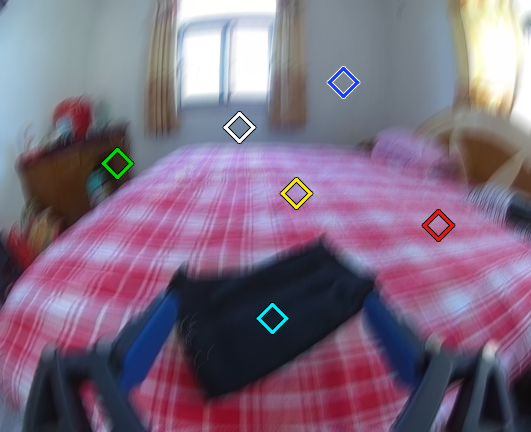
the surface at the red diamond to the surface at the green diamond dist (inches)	100
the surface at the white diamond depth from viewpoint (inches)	89
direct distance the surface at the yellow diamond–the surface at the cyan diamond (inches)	20
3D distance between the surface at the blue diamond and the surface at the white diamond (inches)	48
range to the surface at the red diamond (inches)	22
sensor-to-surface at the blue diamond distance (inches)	82
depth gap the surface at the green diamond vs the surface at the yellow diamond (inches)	49
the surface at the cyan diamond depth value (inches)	11
